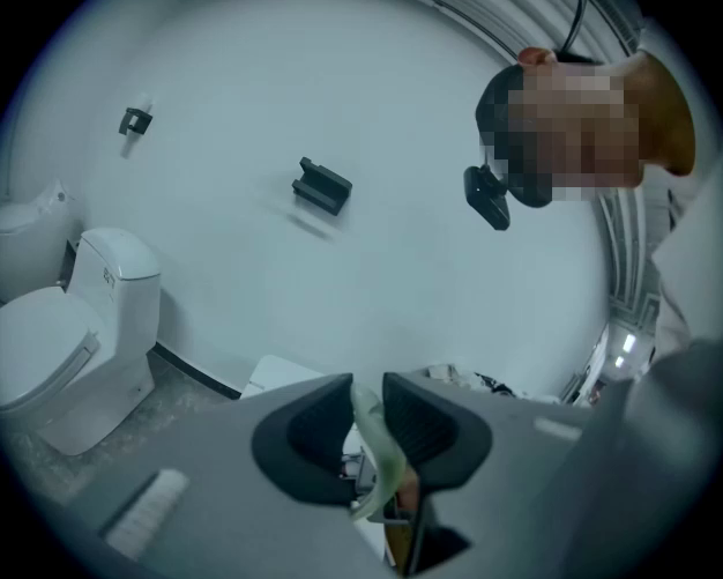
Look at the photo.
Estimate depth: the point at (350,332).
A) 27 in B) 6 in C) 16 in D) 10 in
A

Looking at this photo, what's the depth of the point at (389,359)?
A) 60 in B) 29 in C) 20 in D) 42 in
B

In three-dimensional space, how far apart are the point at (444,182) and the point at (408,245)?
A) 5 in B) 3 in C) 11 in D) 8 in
C

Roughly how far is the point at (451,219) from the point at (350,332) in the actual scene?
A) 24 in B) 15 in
A

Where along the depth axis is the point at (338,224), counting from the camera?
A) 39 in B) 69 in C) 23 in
C

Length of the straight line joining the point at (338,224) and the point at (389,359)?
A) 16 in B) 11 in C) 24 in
C

